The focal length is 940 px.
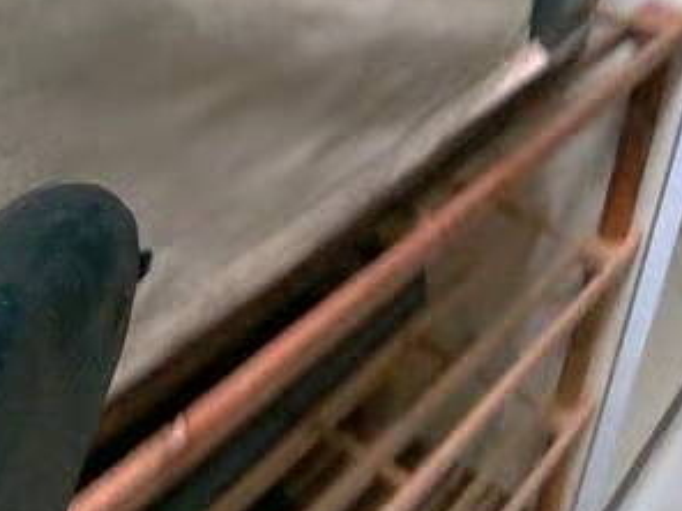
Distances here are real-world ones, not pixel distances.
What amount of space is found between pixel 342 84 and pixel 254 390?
0.11m

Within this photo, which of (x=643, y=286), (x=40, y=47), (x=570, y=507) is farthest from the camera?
(x=570, y=507)

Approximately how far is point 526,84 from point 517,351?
0.26 meters

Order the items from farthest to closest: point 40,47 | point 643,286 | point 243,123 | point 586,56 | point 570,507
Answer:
point 570,507 > point 643,286 > point 586,56 > point 243,123 > point 40,47

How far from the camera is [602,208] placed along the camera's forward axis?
0.66 meters

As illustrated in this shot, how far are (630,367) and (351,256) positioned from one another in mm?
445

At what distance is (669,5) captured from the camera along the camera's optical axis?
0.58 meters

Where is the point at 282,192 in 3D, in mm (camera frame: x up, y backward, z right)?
(23, -320, -21)

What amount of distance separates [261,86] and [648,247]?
472 mm

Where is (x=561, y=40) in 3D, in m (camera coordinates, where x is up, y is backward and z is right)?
(0.113, -0.473, 0.115)

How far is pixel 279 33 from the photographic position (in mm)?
283

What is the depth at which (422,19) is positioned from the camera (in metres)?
0.35

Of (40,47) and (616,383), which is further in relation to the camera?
(616,383)

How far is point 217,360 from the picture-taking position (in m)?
0.34

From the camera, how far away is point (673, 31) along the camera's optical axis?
1.820 feet

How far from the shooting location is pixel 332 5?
0.980ft

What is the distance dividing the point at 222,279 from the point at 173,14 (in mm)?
99

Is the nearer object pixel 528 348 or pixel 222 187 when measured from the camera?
pixel 222 187

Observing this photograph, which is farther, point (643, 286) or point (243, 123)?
point (643, 286)

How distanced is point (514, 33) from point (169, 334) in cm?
21.5

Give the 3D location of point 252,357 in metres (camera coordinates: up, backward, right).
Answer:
(-0.037, -0.350, -0.033)

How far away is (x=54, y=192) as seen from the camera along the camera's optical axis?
0.09 meters

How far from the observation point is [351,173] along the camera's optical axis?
13.81 inches
